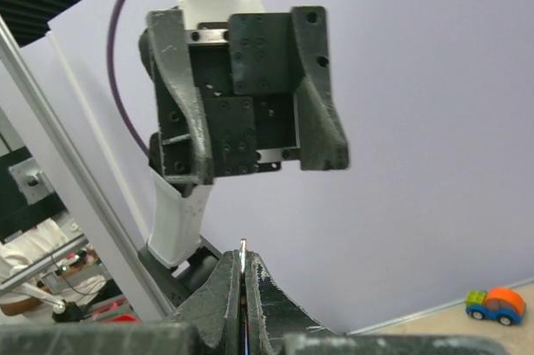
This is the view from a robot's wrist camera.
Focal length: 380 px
Prompt: gripper aperture needed for the toy car in centimeters? Format: JSON
Response: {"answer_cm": 6.5}

Prompt: depth of the toy car
(in centimeters) Format: JSON
Response: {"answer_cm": 72.2}

